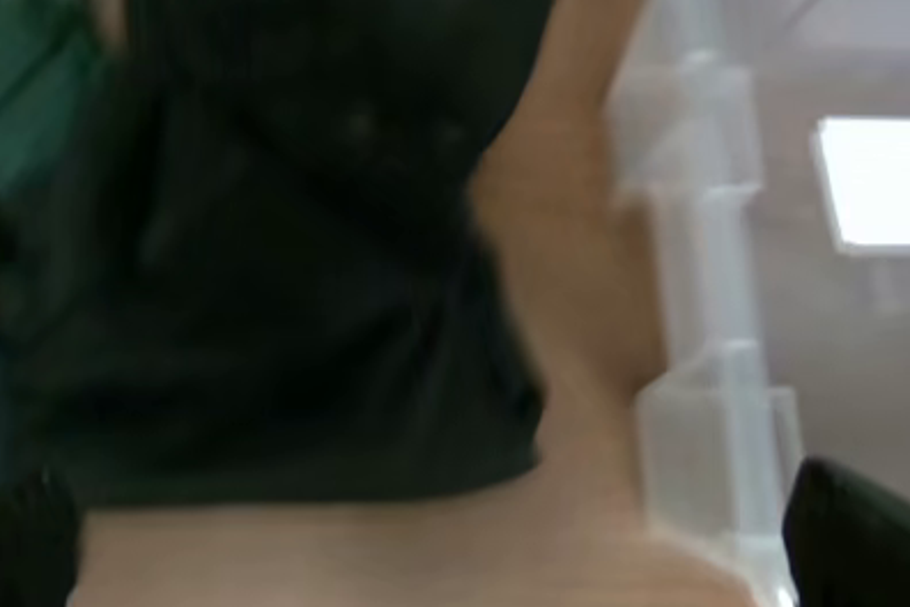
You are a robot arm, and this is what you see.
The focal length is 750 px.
How much farther forward along the approach axis is the container at (876, 100) than the fingertips? (Unit: centimetres)
Approx. 33 cm
Should the TCP slide left or right to align with the container at (876, 100)?
Right
